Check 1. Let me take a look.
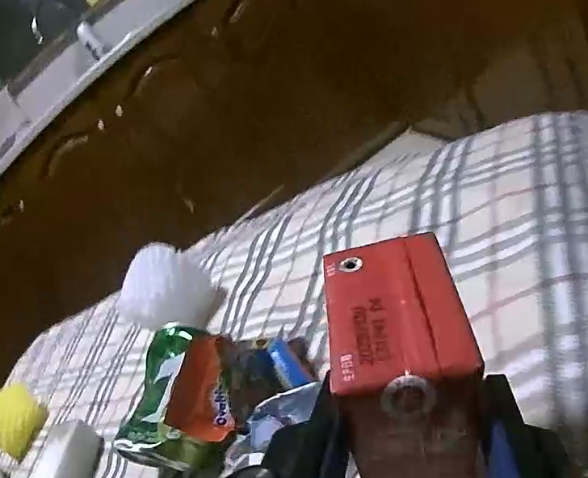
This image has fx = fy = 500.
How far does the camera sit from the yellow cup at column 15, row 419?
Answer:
442 millimetres
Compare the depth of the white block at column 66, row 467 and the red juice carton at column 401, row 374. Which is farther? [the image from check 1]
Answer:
the white block
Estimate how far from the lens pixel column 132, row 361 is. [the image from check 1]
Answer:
415 millimetres
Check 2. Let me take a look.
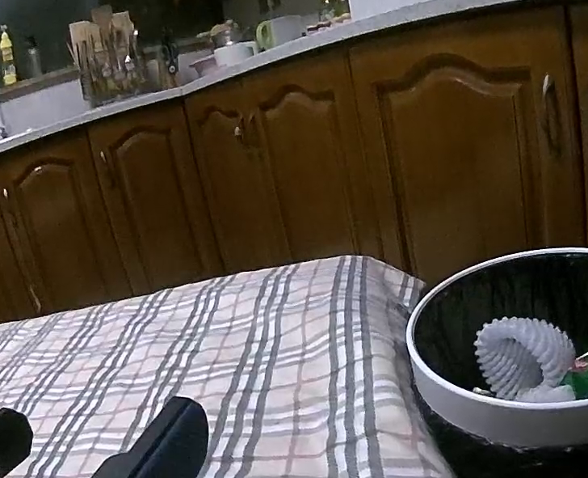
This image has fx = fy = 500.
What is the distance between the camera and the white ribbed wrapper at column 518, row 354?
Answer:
344 millimetres
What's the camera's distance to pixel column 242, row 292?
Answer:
512 millimetres
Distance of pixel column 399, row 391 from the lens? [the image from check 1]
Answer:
94 millimetres
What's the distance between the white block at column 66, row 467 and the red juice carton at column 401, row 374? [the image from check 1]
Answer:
317 millimetres
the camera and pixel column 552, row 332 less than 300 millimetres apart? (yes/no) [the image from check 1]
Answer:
yes
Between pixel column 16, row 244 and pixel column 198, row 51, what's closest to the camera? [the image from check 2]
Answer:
pixel column 16, row 244
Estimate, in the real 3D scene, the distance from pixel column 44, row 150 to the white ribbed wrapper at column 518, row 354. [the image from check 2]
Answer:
1520 millimetres
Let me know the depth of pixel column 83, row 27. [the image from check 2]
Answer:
1779 millimetres
